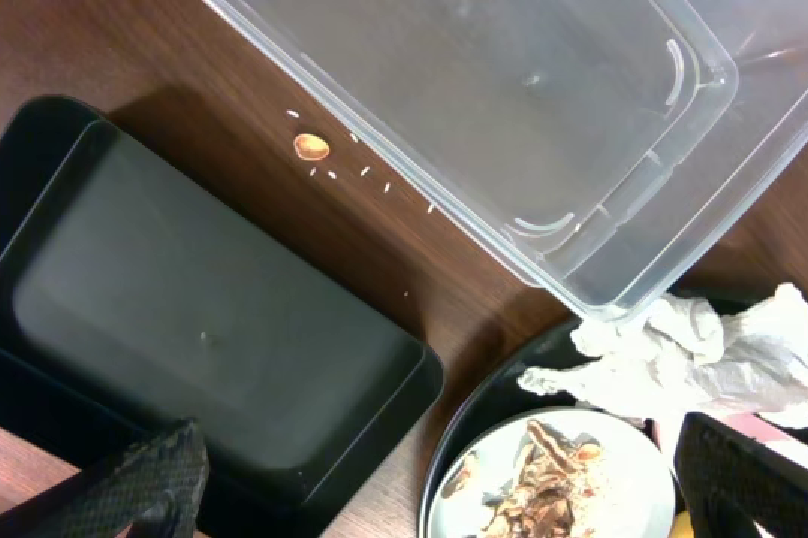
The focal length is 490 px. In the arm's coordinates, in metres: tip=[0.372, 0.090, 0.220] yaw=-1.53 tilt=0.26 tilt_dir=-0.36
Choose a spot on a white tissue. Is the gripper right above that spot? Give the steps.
White tissue: pixel (689, 359)
Spot straight below the gripper: (409, 245)
Gap right in the picture ≈ 0.181 m
Gap up in the picture ≈ -0.070 m
Picture right, in the arm's axes = (cos(yaw), sin(yaw)) = (cos(-1.53), sin(-1.53)) = (0.041, -0.999)
Picture up, in the arm's axes = (-sin(yaw), cos(yaw)) = (0.999, 0.041)
Move = gap right × picture right + gap up × picture up = 0.181 × (0.041, -0.999) + (-0.070) × (0.999, 0.041) = (-0.063, -0.184) m
Target = tip + move = (0.372, 0.090) + (-0.063, -0.184) = (0.309, -0.094) m
Length of the move = √((-0.063)² + (-0.184)²) = 0.194 m
Lined up (within 0.02 m)? 0.194 ≥ 0.02, so no
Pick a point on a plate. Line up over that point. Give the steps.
Plate: pixel (639, 508)
Spot straight below the gripper: (409, 245)
Gap right in the picture ≈ 0.174 m
Gap up in the picture ≈ -0.202 m
Picture right, in the arm's axes = (cos(yaw), sin(yaw)) = (cos(-1.53), sin(-1.53)) = (0.041, -0.999)
Picture up, in the arm's axes = (-sin(yaw), cos(yaw)) = (0.999, 0.041)
Move = gap right × picture right + gap up × picture up = 0.174 × (0.041, -0.999) + (-0.202) × (0.999, 0.041) = (-0.195, -0.182) m
Target = tip + move = (0.372, 0.090) + (-0.195, -0.182) = (0.177, -0.092) m
Length of the move = √((-0.195)² + (-0.182)²) = 0.267 m
Lined up before moving (within 0.02 m)? 0.267 ≥ 0.02, so no
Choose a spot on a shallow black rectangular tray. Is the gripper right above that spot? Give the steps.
Shallow black rectangular tray: pixel (53, 363)
Spot straight below the gripper: (409, 245)
Gap right in the picture ≈ -0.232 m
Gap up in the picture ≈ -0.077 m
Picture right, in the arm's axes = (cos(yaw), sin(yaw)) = (cos(-1.53), sin(-1.53)) = (0.041, -0.999)
Picture up, in the arm's axes = (-sin(yaw), cos(yaw)) = (0.999, 0.041)
Move = gap right × picture right + gap up × picture up = -0.232 × (0.041, -0.999) + (-0.077) × (0.999, 0.041) = (-0.086, 0.229) m
Target = tip + move = (0.372, 0.090) + (-0.086, 0.229) = (0.286, 0.319) m
Length of the move = √((-0.086)² + 0.229²) = 0.245 m
Lined up (within 0.02 m)? 0.245 ≥ 0.02, so no
